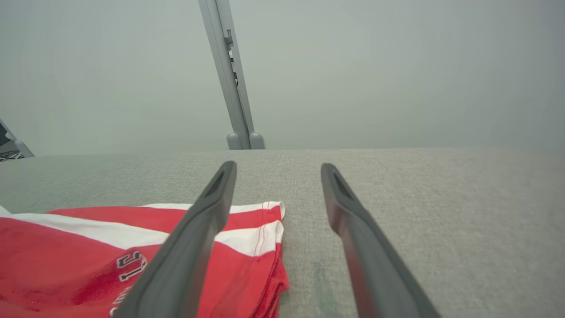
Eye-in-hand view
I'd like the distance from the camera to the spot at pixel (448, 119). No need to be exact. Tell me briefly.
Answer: Estimated at 19 in.
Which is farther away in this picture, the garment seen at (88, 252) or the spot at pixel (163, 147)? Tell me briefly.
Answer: Looks like the spot at pixel (163, 147).
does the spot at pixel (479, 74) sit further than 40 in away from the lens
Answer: No.
